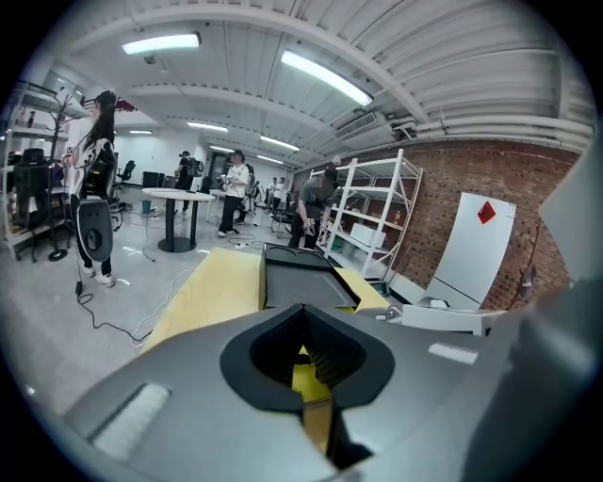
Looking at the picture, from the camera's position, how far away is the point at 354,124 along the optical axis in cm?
590.3

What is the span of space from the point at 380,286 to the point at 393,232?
100.61 inches

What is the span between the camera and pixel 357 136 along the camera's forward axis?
22.015 feet

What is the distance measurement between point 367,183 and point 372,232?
3.919m

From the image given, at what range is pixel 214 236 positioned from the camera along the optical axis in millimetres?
6168

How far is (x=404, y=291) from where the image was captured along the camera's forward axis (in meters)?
5.111

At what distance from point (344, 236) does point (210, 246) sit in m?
5.995

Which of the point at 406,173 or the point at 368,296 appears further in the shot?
the point at 406,173

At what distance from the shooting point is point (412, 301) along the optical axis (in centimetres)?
473.4

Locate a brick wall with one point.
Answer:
[471,170]

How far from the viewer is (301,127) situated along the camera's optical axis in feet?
28.209

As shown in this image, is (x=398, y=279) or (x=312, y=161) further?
(x=312, y=161)

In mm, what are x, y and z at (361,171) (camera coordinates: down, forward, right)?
(-3542, 6883, 2925)

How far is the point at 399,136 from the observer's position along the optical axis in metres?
5.206

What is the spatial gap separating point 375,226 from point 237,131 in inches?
524.95

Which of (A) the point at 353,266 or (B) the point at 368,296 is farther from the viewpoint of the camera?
(A) the point at 353,266

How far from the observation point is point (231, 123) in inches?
349.57

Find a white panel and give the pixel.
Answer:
(466, 259)

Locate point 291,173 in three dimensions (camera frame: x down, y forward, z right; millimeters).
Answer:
(-7196, 14945, -1630)
